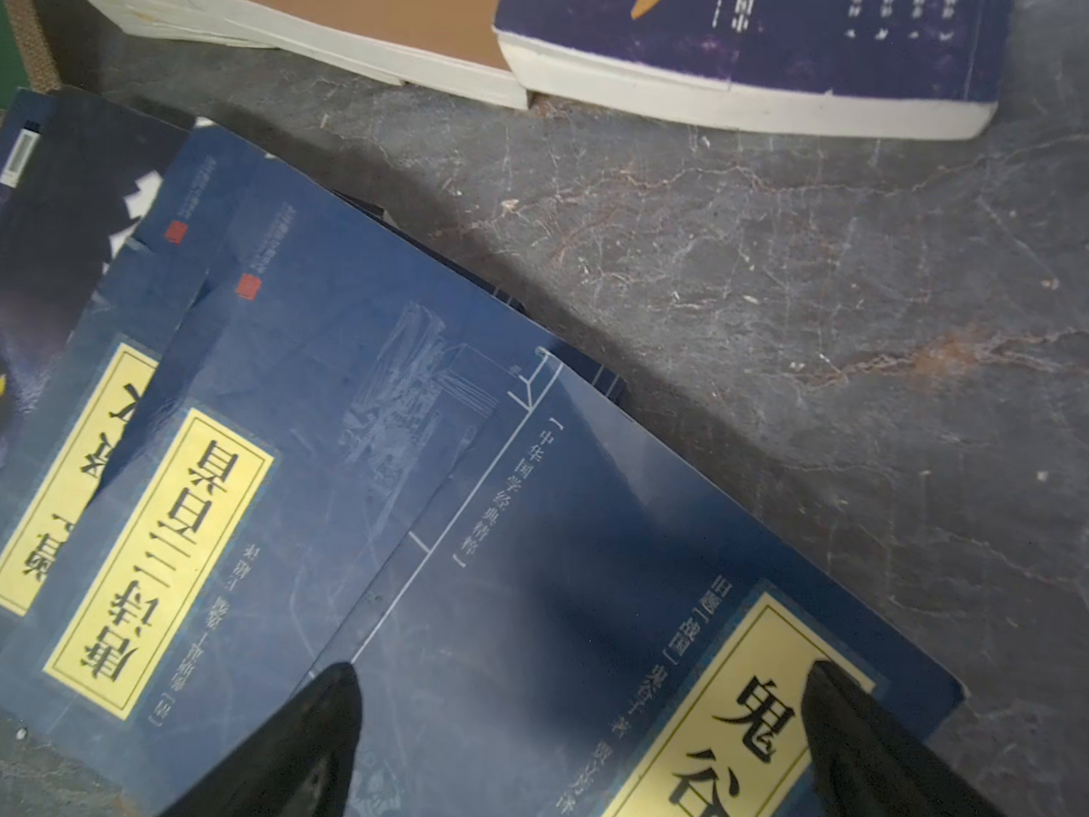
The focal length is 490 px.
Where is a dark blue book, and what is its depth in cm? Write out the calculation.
Location: (341, 365)
Edges: (85, 762), (416, 249)
Size in pixels = √((416 − 85)² + (762 − 249)²) = 611 px
True size ≈ 18.3 cm
Depth = focal length × true size / size in pixels = 490 × 18.3 / 611 = 14.7 cm
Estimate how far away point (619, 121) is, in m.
0.179
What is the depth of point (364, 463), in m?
0.150
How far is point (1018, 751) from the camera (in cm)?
11.7
